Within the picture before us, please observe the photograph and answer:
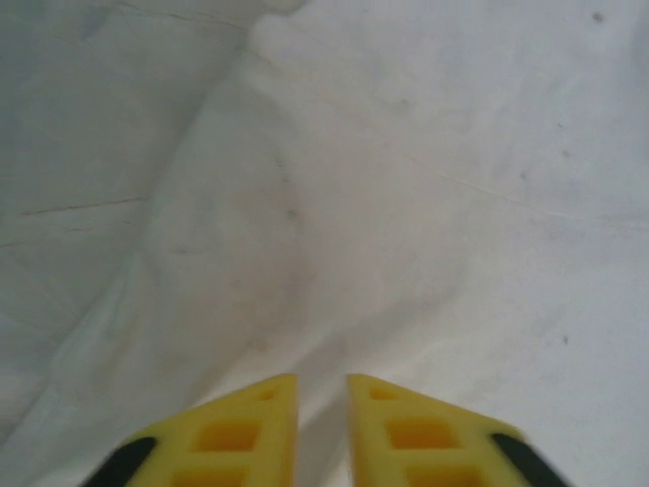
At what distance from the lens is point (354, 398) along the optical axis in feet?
0.253

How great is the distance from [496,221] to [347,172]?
5.4cm

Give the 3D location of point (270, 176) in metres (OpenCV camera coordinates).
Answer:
(-0.014, -0.019, 0.113)

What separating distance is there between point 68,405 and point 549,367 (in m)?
0.151

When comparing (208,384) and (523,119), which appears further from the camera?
(523,119)

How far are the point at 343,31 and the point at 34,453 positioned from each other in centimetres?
14.1

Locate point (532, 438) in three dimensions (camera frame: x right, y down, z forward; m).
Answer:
(0.075, 0.068, 0.138)

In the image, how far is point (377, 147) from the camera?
121 millimetres

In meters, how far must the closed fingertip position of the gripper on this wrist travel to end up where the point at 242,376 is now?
0.030

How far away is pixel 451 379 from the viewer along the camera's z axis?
129mm

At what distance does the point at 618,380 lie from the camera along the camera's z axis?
0.147 meters

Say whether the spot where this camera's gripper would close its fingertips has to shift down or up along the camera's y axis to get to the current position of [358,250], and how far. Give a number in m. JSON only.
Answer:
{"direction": "up", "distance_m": 0.034}

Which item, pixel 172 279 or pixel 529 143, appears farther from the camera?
pixel 529 143

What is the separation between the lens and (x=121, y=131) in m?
0.103

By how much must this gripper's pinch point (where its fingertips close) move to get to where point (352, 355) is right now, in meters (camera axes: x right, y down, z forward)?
(0.009, -0.002, 0.028)

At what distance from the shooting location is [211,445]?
0.072 metres

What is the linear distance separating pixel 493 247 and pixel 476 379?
0.045 m

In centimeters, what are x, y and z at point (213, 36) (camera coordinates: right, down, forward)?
(-2.9, -5.7, 10.8)

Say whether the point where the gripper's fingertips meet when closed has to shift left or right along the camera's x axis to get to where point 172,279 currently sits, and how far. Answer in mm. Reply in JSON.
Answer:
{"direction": "left", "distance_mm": 40}

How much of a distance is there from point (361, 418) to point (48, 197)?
0.300 ft

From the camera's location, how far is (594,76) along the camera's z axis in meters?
0.141

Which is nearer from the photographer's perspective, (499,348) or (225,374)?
(225,374)

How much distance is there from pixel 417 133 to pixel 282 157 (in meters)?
0.044

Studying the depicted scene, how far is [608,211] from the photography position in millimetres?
144

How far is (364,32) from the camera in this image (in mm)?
119
